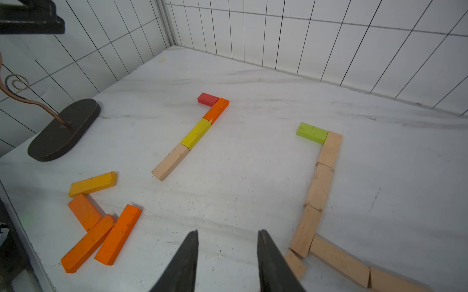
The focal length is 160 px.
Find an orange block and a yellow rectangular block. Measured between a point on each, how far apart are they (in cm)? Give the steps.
Orange block: at (106, 256), depth ≈ 26.8 cm
Yellow rectangular block: at (93, 185), depth ≈ 34.9 cm
Offset across the image ≈ 12.5 cm
Depth offset = 34.9 - 26.8 = 8.1 cm
Distance = √(offset across the image² + depth offset²) = √(12.5² + 8.1²) = 14.9 cm
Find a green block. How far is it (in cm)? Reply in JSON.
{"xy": [312, 133], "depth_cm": 37.0}
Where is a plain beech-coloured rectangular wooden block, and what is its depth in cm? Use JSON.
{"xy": [330, 254], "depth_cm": 24.1}
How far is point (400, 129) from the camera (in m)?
0.368
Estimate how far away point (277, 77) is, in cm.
52.5
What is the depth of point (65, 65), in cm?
51.7
